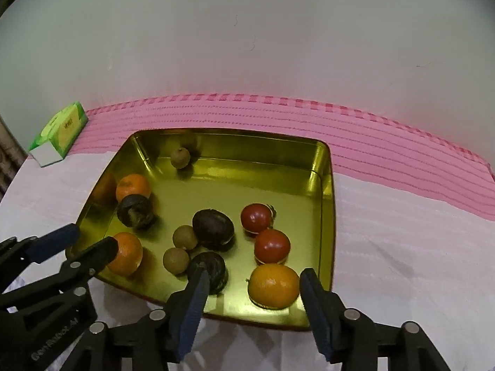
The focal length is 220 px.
If a spotlight sweeping sideways lit the smoother dark fruit at (135, 211) first and then the wrinkled dark fruit at (213, 227), which way was it moving, right or left?
Answer:
Right
If the smoother dark fruit at (135, 211) were nudged slightly to the right from the camera's view, would the smoother dark fruit at (135, 211) and the wrinkled dark fruit at (213, 227) end up further apart or closer together?
Answer:
Closer together
